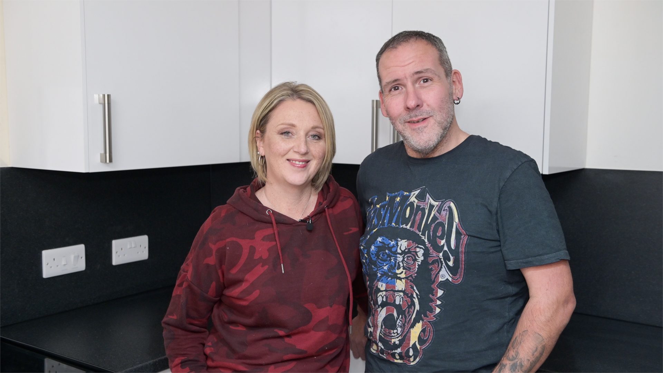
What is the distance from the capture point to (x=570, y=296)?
3.87 ft

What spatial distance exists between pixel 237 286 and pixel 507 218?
65 centimetres

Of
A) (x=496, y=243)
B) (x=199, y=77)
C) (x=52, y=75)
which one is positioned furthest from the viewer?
(x=199, y=77)

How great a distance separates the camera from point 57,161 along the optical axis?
62.5 inches

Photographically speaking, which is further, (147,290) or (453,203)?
(147,290)

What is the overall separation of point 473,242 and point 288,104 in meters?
0.57

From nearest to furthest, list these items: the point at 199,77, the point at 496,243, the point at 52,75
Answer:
the point at 496,243 < the point at 52,75 < the point at 199,77

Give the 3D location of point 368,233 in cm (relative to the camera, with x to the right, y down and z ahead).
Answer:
(10, 12, 141)

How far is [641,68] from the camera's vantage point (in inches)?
68.4

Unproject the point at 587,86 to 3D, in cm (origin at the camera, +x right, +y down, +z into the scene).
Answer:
(86, -34, 182)

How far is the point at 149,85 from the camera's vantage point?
1691 millimetres

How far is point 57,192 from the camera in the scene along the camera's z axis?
6.07ft

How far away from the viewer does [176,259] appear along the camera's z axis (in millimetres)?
2301

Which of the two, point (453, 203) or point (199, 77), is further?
point (199, 77)

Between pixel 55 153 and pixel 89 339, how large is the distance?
0.57 m

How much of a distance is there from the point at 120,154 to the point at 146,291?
771 mm

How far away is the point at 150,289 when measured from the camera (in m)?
2.20

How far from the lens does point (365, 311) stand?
1.57 meters

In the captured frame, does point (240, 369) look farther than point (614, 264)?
No

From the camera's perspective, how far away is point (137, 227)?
6.98ft

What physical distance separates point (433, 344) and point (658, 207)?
3.27 feet

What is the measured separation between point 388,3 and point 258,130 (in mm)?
710

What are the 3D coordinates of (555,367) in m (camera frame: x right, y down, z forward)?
(0.60, 0.49, 1.46)
